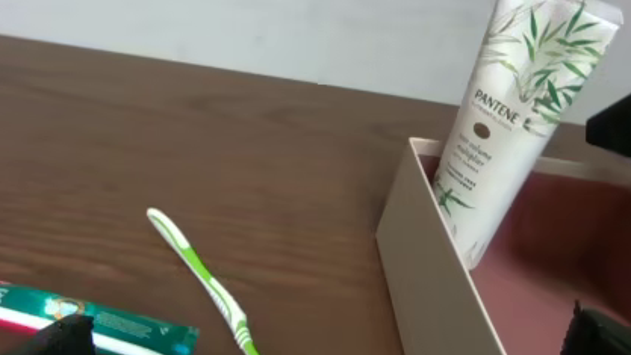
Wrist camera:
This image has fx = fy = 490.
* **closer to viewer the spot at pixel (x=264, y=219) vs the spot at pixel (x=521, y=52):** the spot at pixel (x=521, y=52)
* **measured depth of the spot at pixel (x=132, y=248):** 33 cm
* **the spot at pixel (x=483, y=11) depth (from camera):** 58 cm
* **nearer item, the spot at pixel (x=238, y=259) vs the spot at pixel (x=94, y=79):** the spot at pixel (x=238, y=259)
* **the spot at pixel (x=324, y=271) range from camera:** 35 cm
